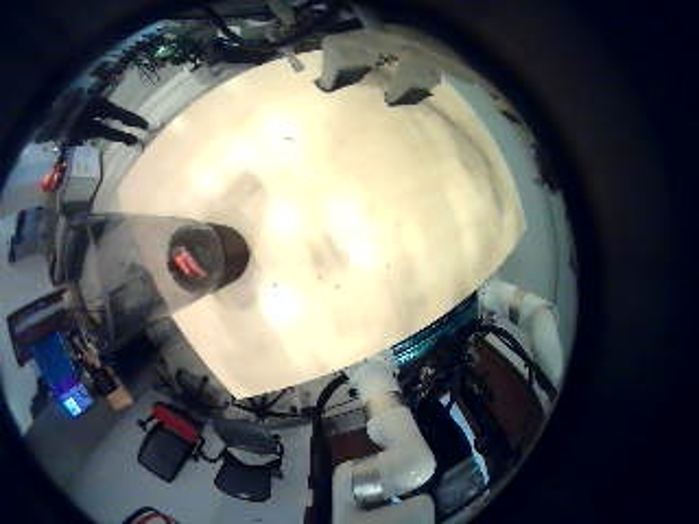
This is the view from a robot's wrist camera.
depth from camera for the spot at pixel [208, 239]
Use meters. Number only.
0.182
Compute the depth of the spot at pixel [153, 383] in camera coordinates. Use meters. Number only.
1.549
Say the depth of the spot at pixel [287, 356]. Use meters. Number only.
0.353
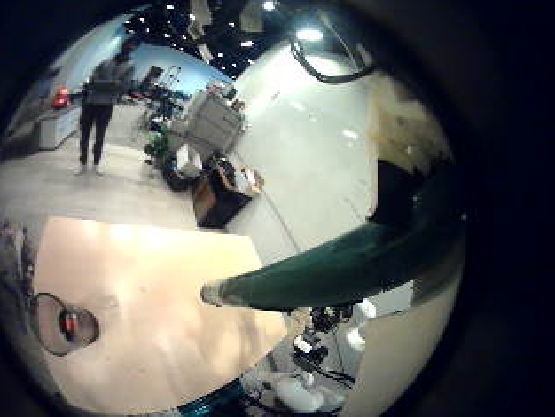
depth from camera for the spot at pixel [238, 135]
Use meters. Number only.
2.076
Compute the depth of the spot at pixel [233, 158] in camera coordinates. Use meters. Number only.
2.054
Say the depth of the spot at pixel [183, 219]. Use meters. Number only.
1.400
